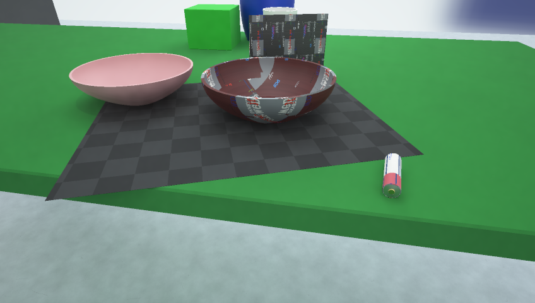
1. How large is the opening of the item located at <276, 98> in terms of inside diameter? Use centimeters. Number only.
15.6
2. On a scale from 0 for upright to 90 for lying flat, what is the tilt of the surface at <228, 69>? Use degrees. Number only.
17
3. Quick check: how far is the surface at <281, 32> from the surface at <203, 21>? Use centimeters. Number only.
25.0
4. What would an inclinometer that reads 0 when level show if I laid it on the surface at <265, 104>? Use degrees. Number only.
78
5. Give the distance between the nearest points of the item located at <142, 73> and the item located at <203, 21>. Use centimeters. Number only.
21.5
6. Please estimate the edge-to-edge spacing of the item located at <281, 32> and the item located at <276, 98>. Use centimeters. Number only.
5.1
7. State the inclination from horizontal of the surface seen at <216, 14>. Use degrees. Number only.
90
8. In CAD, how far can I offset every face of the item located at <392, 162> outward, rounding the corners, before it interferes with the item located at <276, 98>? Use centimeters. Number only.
9.3
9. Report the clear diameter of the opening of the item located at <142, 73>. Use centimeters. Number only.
15.0
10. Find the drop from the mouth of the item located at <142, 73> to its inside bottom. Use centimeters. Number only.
3.9
